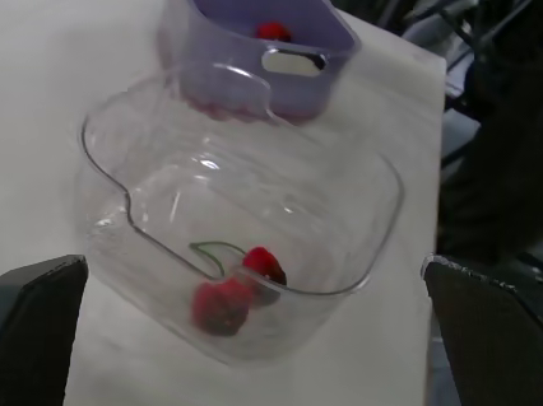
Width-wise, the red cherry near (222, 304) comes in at 1.2 in.
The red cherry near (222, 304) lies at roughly 10.5 in from the camera.
